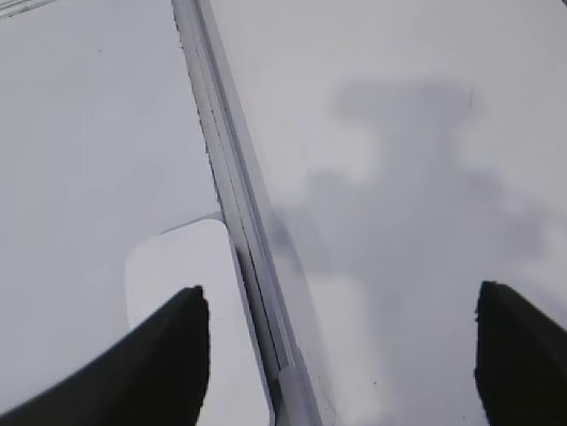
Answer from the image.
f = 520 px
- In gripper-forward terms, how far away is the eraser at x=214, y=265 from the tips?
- 17.7 centimetres
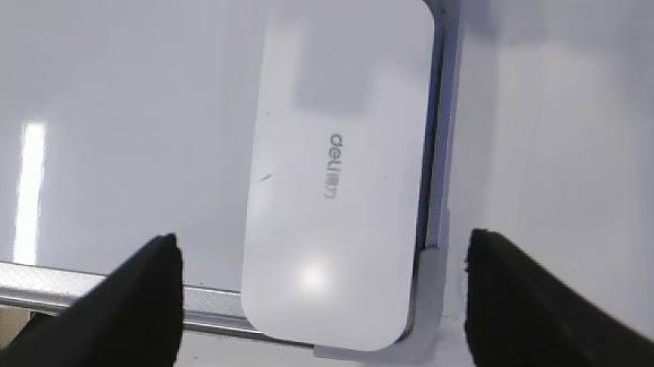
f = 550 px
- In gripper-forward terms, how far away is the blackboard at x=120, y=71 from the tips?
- 14.0 centimetres
